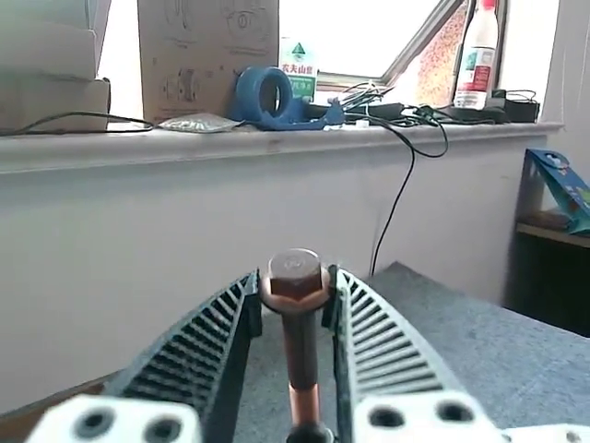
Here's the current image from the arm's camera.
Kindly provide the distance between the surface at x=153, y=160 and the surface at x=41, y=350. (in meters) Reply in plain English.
Straight-line distance, the surface at x=153, y=160 to the surface at x=41, y=350: 0.221 m.

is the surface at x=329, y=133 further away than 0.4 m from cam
yes

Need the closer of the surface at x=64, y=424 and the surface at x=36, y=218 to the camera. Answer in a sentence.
Comparing how far the surface at x=64, y=424 and the surface at x=36, y=218 are from the camera, the nearer is the surface at x=64, y=424.

